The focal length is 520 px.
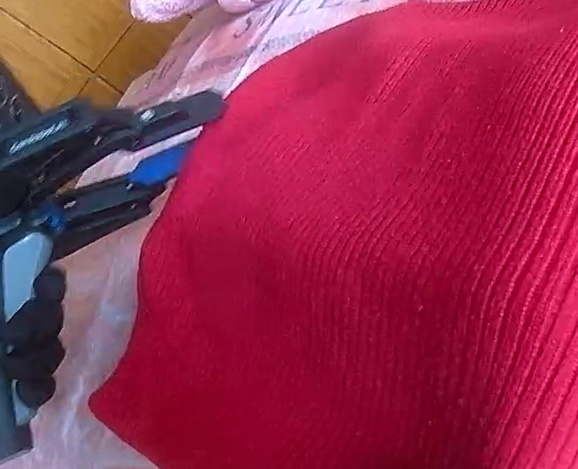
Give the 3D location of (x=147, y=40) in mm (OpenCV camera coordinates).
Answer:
(-441, -631, 1523)

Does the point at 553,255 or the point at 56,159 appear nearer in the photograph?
the point at 553,255

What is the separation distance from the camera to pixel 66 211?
268 mm

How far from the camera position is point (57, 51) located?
53.56 inches

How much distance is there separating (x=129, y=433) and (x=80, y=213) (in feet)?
0.406

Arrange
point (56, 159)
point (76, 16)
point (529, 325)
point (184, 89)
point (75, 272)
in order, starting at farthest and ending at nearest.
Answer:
point (76, 16) > point (184, 89) > point (75, 272) > point (56, 159) > point (529, 325)

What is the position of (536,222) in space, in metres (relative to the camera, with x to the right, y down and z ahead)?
(0.059, -0.005, 0.117)

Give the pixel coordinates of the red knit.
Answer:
(413,233)

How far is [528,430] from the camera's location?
99mm

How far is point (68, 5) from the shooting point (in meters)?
1.324

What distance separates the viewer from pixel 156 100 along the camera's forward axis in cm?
55.1

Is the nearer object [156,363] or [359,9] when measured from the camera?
[156,363]

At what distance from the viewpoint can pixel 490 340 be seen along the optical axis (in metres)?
0.112

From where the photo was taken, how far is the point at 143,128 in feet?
0.763

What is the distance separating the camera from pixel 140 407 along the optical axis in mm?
225

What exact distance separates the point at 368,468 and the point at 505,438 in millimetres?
49

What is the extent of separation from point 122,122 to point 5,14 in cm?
137.8

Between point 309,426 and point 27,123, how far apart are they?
16.9 centimetres
